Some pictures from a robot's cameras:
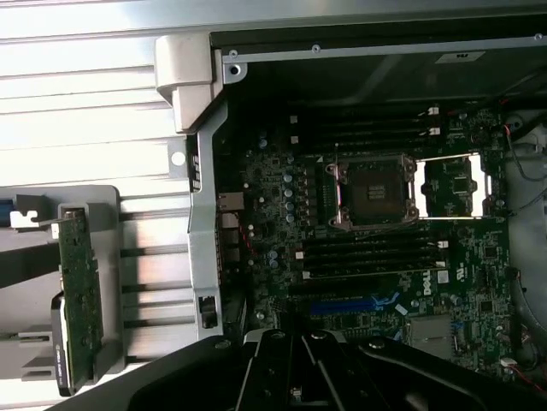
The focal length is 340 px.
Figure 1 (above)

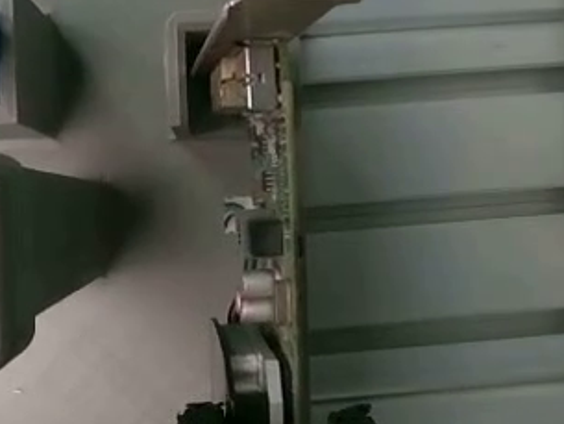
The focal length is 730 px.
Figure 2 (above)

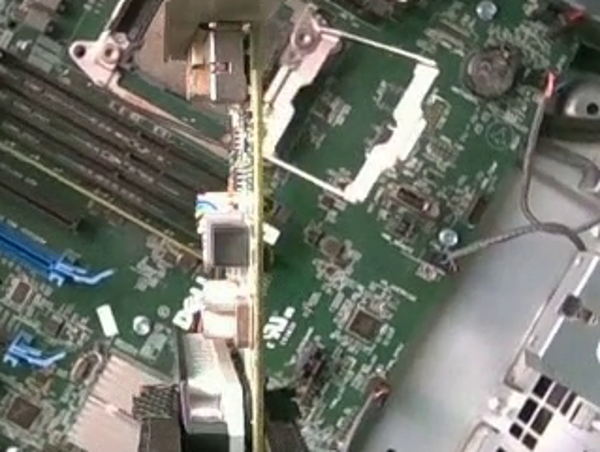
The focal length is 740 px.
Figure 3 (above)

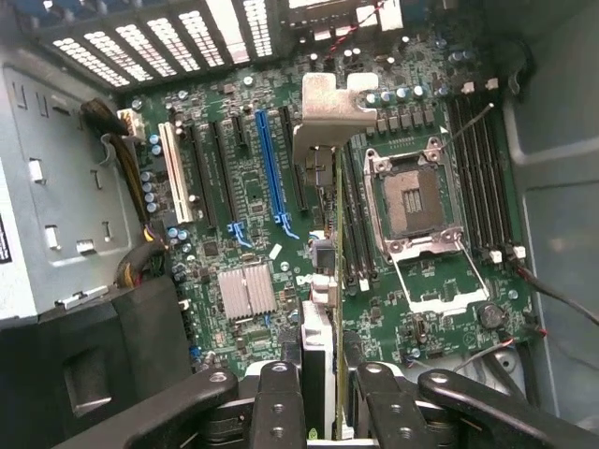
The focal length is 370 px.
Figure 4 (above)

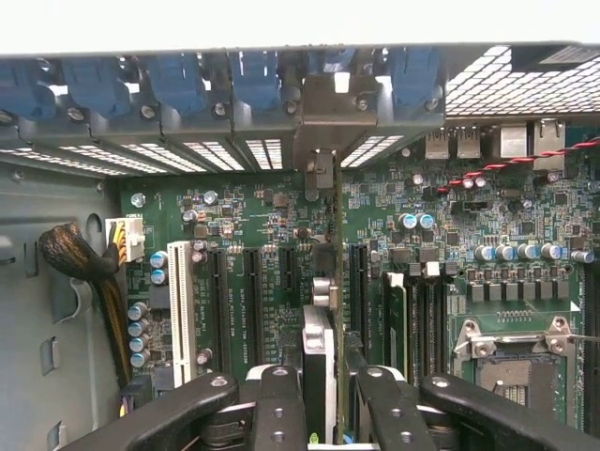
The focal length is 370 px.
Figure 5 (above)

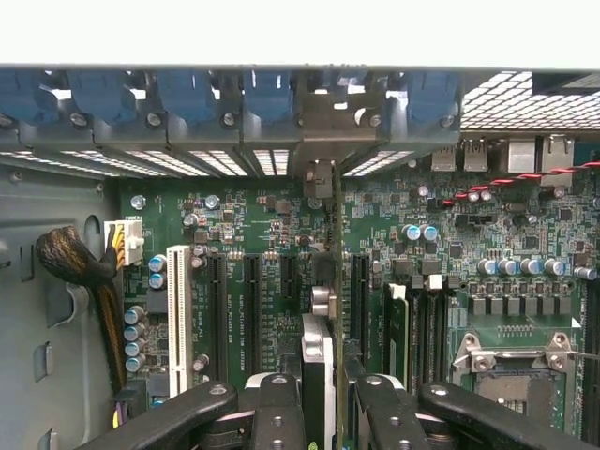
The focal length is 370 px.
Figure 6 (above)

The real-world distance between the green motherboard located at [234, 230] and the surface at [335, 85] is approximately thirteen centimetres.
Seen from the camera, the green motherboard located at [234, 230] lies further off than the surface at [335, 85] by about eleven centimetres.
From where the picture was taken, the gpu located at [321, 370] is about fourteen centimetres away.
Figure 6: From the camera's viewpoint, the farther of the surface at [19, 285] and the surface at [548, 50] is the surface at [19, 285].
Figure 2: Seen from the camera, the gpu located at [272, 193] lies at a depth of sixteen centimetres.
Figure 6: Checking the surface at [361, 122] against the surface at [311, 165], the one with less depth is the surface at [361, 122].
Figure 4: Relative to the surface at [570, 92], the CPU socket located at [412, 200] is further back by seven centimetres.
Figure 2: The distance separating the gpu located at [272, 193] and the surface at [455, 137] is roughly ten centimetres.
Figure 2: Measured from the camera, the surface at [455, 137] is twenty-four centimetres away.
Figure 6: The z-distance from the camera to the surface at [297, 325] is twenty-two centimetres.
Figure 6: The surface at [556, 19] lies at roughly six centimetres from the camera.
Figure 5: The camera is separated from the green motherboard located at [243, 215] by twenty-two centimetres.
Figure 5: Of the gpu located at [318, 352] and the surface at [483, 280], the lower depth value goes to the gpu located at [318, 352].
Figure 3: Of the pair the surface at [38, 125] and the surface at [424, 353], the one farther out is the surface at [424, 353].
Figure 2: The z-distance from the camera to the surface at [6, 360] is nine centimetres.
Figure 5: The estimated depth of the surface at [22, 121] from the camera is ten centimetres.
